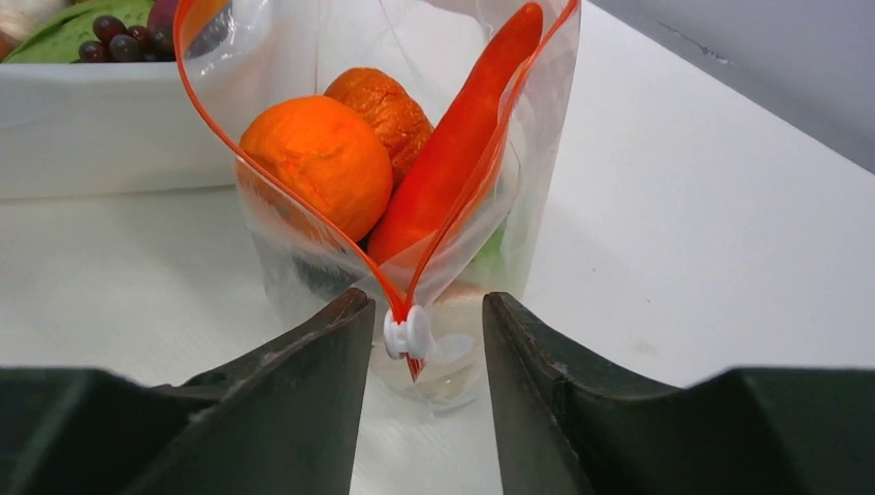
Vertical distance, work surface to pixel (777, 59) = 2.8 centimeters
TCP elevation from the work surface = 18.7 centimeters
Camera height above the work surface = 32.8 centimeters
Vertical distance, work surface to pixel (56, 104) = 12.3 centimeters
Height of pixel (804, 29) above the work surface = 6.6 centimeters
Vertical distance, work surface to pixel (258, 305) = 0.0 centimeters
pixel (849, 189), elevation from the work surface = 0.0 centimeters
